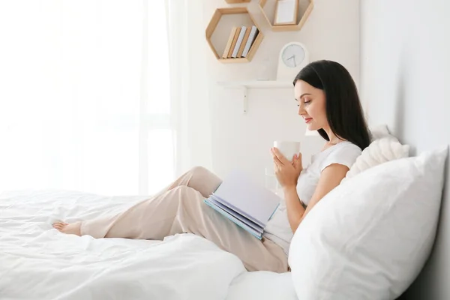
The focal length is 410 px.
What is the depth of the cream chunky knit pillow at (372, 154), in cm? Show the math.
Edge pixels: (341, 181), (408, 156)
True size ≈ 16.8 cm
Size in the image = √((408 − 341)² + (181 − 156)²) = 72 px
Distance = focal length × true size / size in the image = 410 × 16.8 / 72 = 95.7 cm
